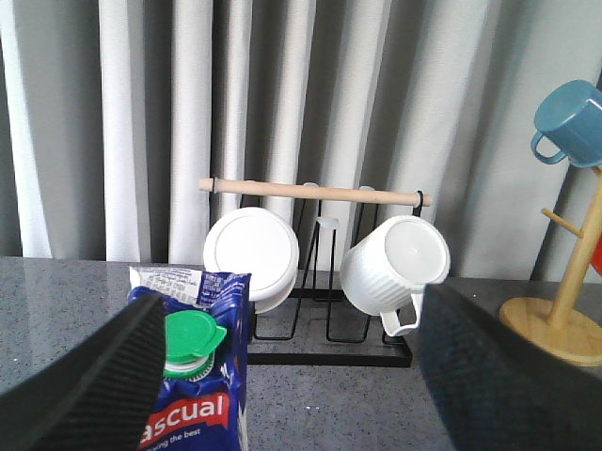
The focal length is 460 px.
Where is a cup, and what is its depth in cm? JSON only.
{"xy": [388, 270], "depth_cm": 42.2}
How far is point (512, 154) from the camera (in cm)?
65.9
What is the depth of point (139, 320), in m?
0.09
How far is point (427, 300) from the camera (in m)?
0.10
